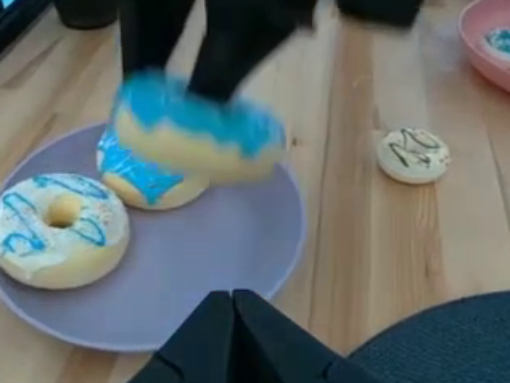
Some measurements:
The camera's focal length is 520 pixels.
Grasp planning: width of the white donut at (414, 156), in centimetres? 4.8 centimetres.
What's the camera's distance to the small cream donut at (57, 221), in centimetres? 31.3 centimetres.
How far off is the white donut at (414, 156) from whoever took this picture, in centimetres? 36.3 centimetres.
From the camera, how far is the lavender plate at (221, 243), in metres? 0.329 metres.
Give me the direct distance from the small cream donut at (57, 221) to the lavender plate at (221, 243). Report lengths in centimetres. 10.2 centimetres.
